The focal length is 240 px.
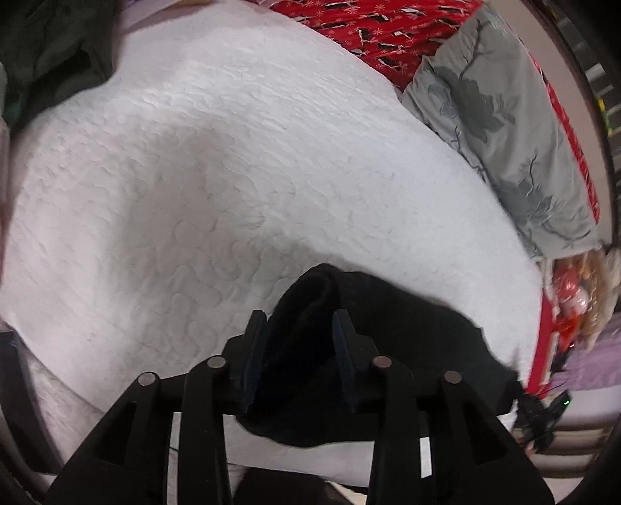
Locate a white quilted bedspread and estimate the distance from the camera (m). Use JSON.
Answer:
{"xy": [232, 175], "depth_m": 0.170}

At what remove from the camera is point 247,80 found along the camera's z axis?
20.2 cm

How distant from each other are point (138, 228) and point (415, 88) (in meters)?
0.437

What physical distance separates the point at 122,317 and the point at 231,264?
88 mm

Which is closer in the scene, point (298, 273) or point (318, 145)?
point (298, 273)

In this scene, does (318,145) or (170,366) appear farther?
(318,145)

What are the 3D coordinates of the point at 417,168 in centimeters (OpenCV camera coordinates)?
(15.1, -11.1, 26.5)

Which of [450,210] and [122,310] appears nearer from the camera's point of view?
[122,310]

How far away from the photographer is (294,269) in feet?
0.573

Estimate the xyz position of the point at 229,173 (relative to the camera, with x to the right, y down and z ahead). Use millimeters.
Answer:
(-53, -62, 170)

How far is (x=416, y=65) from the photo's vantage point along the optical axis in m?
0.308

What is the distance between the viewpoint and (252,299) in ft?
0.523

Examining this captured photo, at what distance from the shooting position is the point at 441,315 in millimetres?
208

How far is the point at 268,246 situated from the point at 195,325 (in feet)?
0.247

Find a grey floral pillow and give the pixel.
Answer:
(516, 128)

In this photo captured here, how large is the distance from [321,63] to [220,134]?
0.217m

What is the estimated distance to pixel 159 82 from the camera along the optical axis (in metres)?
0.168

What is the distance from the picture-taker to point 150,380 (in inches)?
2.44

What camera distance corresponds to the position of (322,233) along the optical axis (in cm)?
19.0
